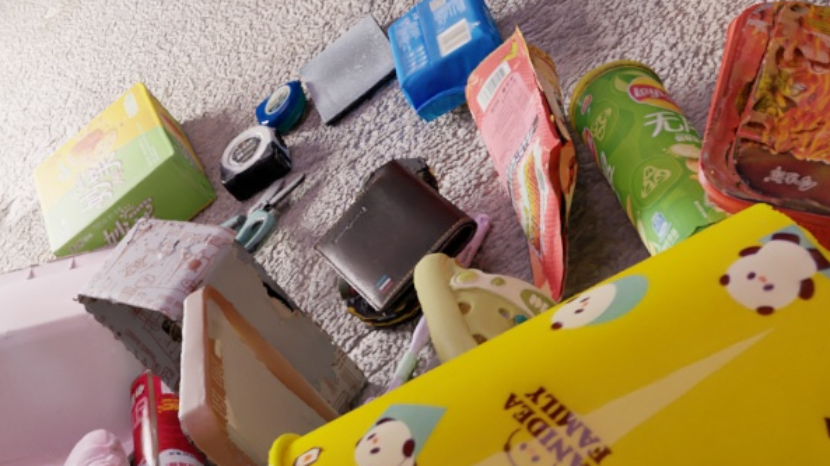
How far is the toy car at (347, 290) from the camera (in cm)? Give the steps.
Edge pixels: (409, 157), (366, 326)
Physical size ~ 13.6 cm
Size in pixels = sqrt((409 - 366)**2 + (326 - 157)**2) = 174 px
Focal length ~ 1280 px
Depth = focal length * physical size / size in pixels = 1280 * 13.6 / 174 = 100.0 cm
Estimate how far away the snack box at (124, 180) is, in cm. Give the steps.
Edge pixels: (43, 220), (188, 139)
Physical size ~ 17.2 cm
Size in pixels = sqrt((188 - 43)**2 + (220 - 139)**2) = 166 px
Depth = focal length * physical size / size in pixels = 1280 * 17.2 / 166 = 132.6 cm
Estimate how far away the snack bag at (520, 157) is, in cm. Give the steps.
Edge pixels: (477, 66), (562, 294)
Physical size ~ 17.4 cm
Size in pixels = sqrt((562 - 477)**2 + (294 - 66)**2) = 243 px
Depth = focal length * physical size / size in pixels = 1280 * 17.4 / 243 = 91.7 cm
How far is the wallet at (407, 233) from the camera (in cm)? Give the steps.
Edge pixels: (437, 187), (346, 306)
Physical size ~ 11.2 cm
Size in pixels = sqrt((437 - 346)**2 + (306 - 187)**2) = 150 px
Depth = focal length * physical size / size in pixels = 1280 * 11.2 / 150 = 95.6 cm
